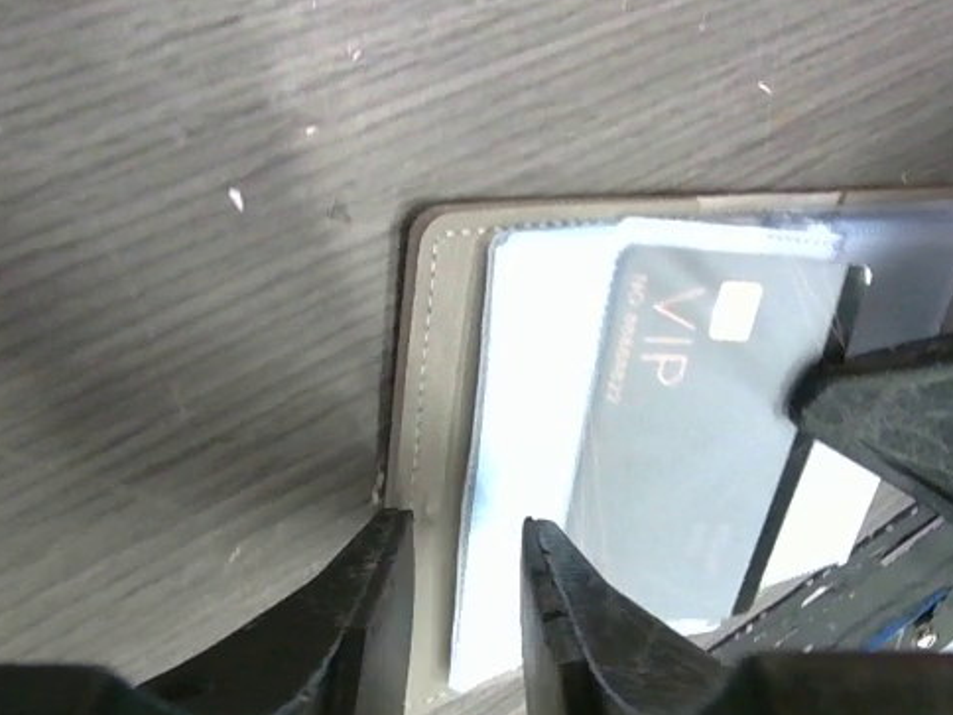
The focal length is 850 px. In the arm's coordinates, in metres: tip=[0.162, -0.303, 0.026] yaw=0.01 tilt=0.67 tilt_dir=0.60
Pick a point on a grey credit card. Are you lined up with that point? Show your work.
Grey credit card: at (723, 322)
Spot straight below the gripper: (430, 499)
Offset right in the picture ≈ 0.058 m
Offset up in the picture ≈ 0.026 m
Picture right, in the arm's axes = (cos(yaw), sin(yaw)) = (cos(0.01), sin(0.01)) = (1.000, 0.010)
Picture up, in the arm's axes = (-sin(yaw), cos(yaw)) = (-0.010, 1.000)
Move = offset right × picture right + offset up × picture up = 0.058 × (1.000, 0.010) + 0.026 × (-0.010, 1.000) = (0.058, 0.027) m
Target = tip + move = (0.162, -0.303) + (0.058, 0.027) = (0.220, -0.276) m
Distance to move = √(0.058² + 0.027²) = 0.064 m
Lined up (within 0.02 m)? 0.064 ≥ 0.02, so no
